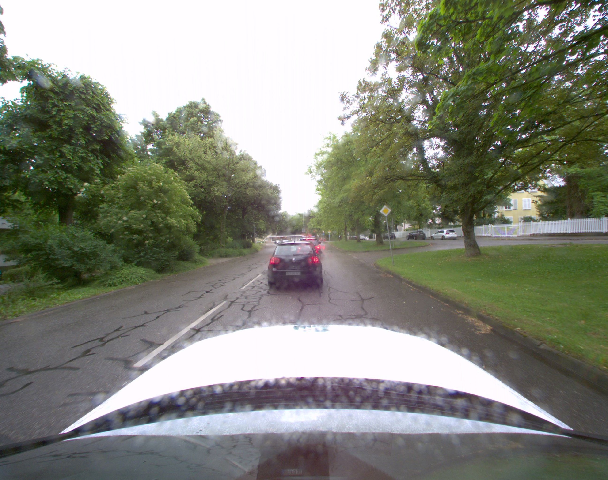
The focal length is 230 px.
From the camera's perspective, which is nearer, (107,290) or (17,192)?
(107,290)

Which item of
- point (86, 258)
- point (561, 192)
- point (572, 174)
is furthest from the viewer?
point (561, 192)

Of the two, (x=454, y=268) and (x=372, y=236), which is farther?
(x=372, y=236)

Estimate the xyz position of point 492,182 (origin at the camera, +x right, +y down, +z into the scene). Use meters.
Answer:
(7.95, -2.39, 9.80)

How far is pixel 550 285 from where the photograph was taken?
569 centimetres

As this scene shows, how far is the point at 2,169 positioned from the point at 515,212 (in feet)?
193

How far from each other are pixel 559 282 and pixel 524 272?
1.23 metres

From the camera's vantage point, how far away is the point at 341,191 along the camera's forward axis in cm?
2409

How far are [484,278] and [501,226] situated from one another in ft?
96.2

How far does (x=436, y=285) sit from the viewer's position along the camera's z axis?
6.34 meters

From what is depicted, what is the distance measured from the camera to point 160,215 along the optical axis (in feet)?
36.0

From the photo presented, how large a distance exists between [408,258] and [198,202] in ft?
65.7

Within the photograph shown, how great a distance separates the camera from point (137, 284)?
927 cm

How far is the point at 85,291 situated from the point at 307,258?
316 inches

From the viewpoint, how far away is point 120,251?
10.3 meters

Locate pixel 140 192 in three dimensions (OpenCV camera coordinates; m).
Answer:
(-7.78, -2.13, 10.58)

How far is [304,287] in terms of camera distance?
6.67m

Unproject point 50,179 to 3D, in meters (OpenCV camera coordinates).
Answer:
(-12.40, -2.80, 10.94)

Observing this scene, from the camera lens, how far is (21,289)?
22.7 ft

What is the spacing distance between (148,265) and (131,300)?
525cm

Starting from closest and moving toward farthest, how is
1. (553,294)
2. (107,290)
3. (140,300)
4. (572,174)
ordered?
(553,294) < (140,300) < (107,290) < (572,174)

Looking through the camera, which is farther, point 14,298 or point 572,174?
point 572,174

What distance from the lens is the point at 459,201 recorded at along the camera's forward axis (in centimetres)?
1139
